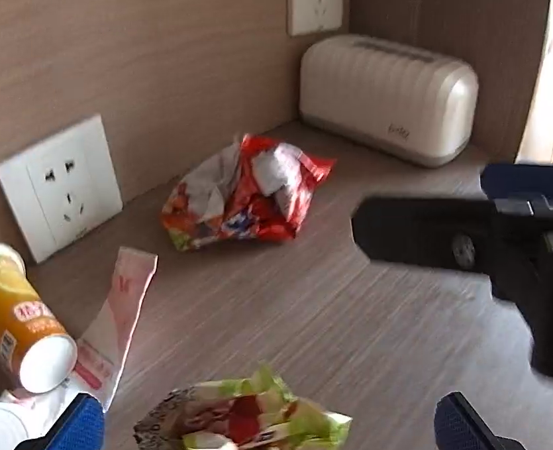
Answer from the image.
As for the point at (33, 213) and the point at (476, 50), the farther away is the point at (476, 50).
The distance from the camera to the point at (483, 114) is 39.2 centimetres.
A straight line from the point at (301, 287) to the point at (483, 114) would be 30.1 centimetres long.
The camera depth at the point at (301, 287) is 24.8 centimetres.
The depth of the point at (248, 270) is 26.0 centimetres.
Between the point at (69, 380) and the point at (5, 415), the greater distance from the camera belongs to the point at (69, 380).
